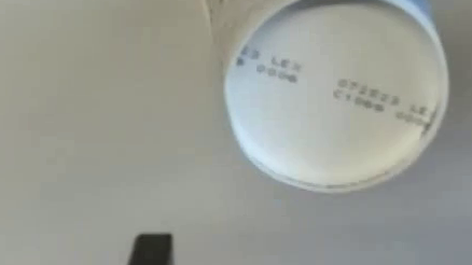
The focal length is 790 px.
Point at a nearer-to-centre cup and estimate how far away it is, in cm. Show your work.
Location: (334, 94)
Edges: (218, 55), (431, 9)
Span in the image = sqrt((431 - 218)^2 + (55 - 9)^2) = 218 px
Physical span ≈ 5.7 cm
Depth = focal length * physical span / span in the image = 790 * 5.7 / 218 = 20.7 cm
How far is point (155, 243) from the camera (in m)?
0.151
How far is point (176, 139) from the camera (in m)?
0.343
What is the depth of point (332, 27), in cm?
20.3
